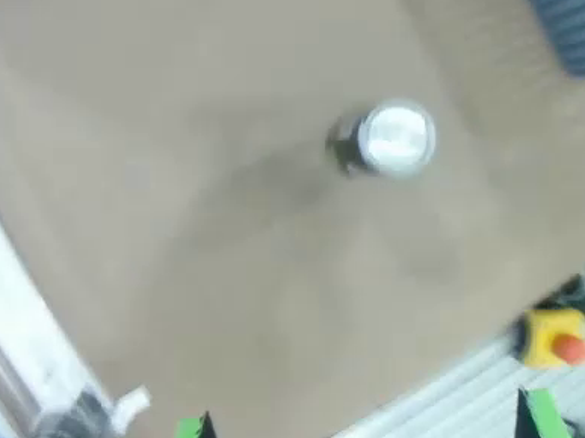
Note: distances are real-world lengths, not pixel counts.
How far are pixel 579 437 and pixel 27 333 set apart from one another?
0.752 metres

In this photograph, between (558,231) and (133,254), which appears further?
(558,231)

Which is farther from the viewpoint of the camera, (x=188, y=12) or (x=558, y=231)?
(x=558, y=231)

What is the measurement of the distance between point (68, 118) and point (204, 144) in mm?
132

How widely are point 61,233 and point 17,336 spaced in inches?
4.30

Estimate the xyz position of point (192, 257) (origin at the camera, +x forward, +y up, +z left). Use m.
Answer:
(0.502, -0.035, 0.093)

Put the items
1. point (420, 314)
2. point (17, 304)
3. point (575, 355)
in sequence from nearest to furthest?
point (17, 304) < point (420, 314) < point (575, 355)

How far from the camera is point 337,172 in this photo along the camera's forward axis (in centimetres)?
51.5

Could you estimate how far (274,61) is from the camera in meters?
0.499

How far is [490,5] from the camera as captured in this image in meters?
0.523

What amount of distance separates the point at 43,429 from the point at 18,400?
11.5cm

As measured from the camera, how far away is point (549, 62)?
53.6 cm

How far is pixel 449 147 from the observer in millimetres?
528

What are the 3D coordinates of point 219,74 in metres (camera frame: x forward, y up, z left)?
(0.494, 0.134, 0.069)

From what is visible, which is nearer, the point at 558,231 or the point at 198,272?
the point at 198,272

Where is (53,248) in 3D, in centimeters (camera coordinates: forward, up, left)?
(48.3, -2.4, 22.6)

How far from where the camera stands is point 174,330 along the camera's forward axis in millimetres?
504

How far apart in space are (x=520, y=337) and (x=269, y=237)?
42.2 cm

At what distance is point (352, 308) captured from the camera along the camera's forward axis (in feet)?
1.729

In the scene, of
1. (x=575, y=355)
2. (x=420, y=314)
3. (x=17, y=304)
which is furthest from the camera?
(x=575, y=355)

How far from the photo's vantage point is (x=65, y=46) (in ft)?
1.550

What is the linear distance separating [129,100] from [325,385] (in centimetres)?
33.5

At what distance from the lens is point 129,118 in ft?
1.593
